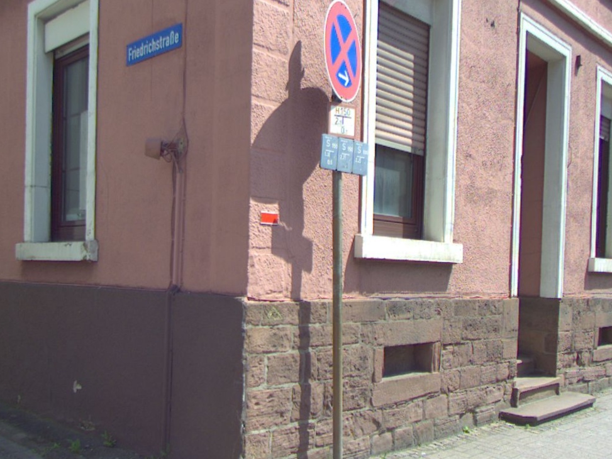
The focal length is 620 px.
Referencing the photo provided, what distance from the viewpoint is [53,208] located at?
5624 mm

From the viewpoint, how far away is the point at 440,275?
17.4 ft

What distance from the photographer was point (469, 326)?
5519 millimetres

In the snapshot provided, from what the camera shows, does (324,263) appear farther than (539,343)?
No

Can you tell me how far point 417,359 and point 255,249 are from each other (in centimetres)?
215

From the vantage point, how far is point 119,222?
15.1 feet

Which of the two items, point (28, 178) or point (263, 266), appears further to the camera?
point (28, 178)

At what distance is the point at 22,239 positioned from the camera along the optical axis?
561cm

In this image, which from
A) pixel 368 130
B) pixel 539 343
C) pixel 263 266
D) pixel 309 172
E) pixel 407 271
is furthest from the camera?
pixel 539 343

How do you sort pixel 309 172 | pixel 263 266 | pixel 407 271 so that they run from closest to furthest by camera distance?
pixel 263 266, pixel 309 172, pixel 407 271

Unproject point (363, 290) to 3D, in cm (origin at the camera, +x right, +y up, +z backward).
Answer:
(40, -42, -452)

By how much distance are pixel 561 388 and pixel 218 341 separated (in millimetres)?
4667

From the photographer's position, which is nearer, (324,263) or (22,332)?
(324,263)

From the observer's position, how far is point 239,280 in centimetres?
375

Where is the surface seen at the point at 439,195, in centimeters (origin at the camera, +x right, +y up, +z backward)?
(109, 26, -542)

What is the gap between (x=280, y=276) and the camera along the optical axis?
3876mm

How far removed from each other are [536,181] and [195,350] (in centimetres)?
487

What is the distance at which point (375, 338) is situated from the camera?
454cm

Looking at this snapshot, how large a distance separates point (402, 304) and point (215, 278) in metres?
1.57

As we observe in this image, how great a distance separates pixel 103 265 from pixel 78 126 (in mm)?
1367

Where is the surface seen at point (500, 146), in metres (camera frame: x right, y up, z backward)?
(1.74, 0.71, -6.04)

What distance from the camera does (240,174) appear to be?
3.79 metres

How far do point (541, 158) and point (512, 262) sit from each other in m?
1.66
